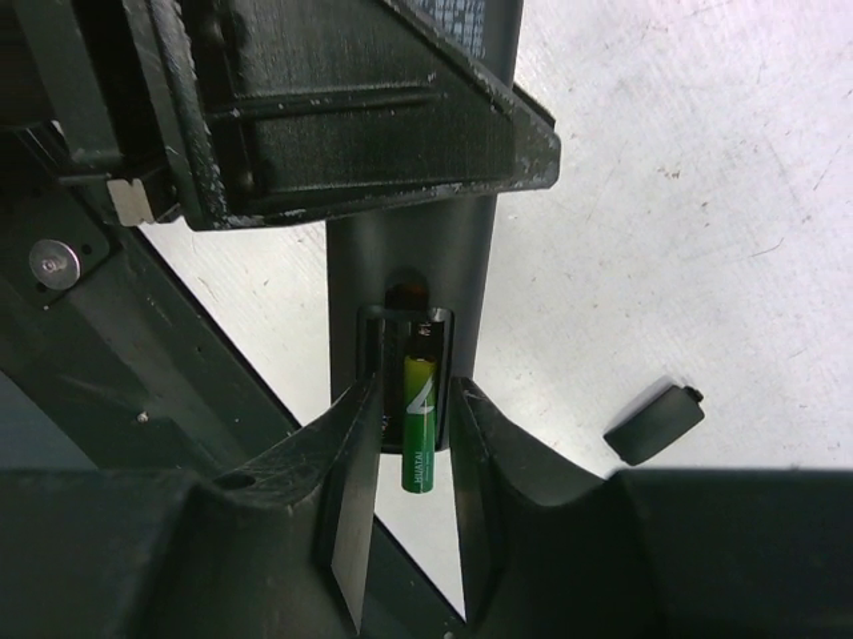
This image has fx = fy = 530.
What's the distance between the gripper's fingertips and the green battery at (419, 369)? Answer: 0.7 cm away.
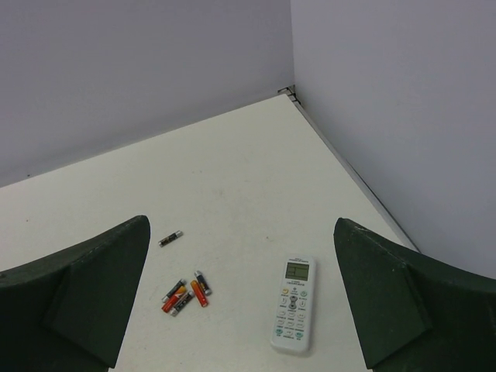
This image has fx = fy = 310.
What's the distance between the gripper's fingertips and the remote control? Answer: 28.9 cm away.
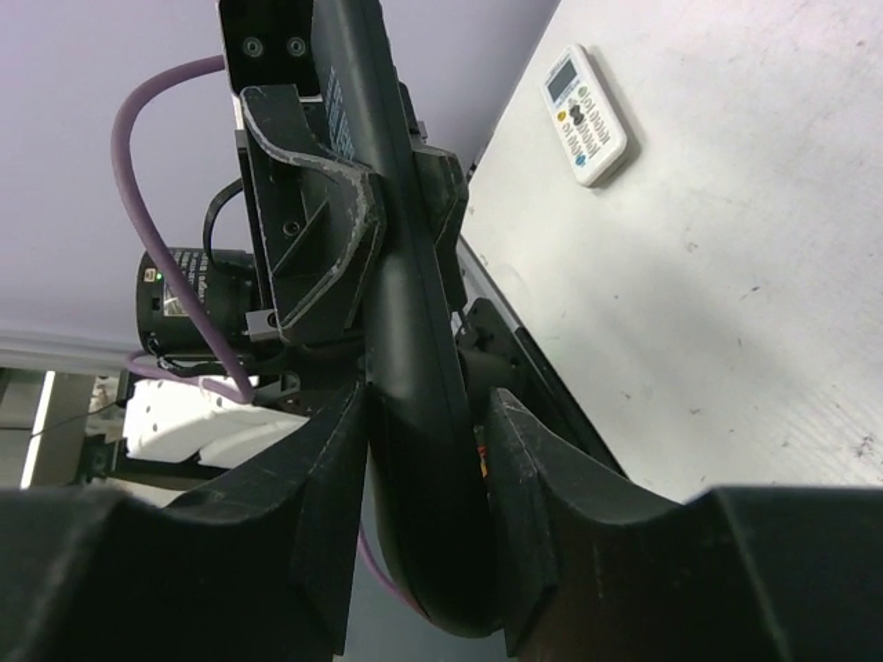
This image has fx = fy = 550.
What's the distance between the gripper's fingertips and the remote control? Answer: 32.6 cm away.
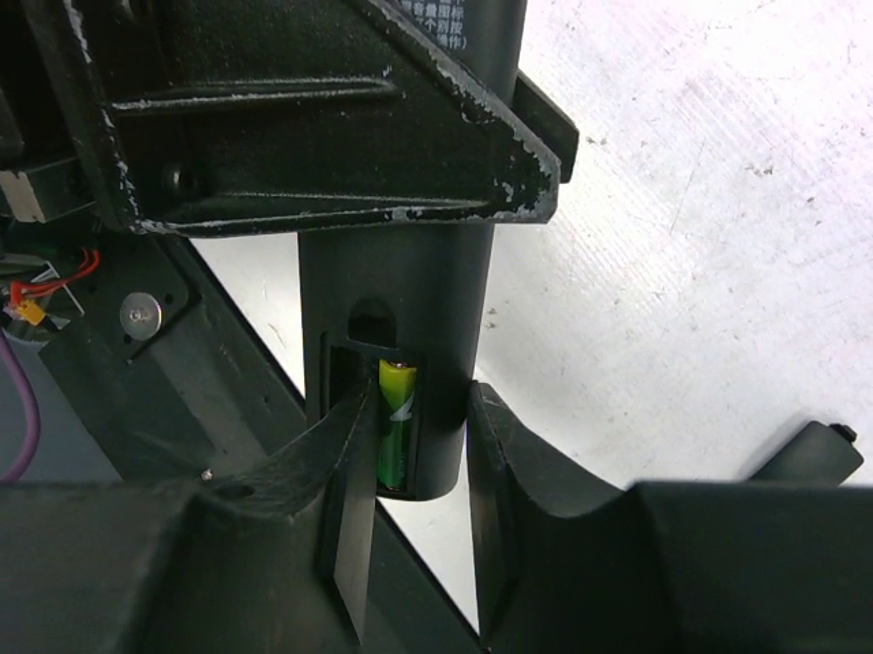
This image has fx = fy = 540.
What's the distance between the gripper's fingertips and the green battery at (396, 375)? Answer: 2.2 cm away.
